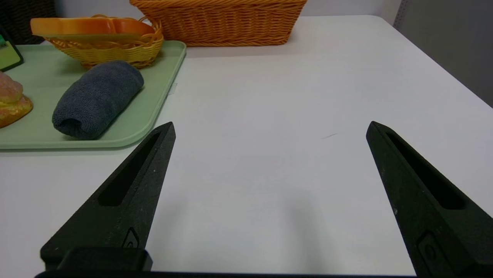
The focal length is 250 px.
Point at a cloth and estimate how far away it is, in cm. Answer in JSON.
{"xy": [96, 99], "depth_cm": 25.7}
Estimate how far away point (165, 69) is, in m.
0.39
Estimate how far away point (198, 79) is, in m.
0.36
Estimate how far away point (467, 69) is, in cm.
65.1
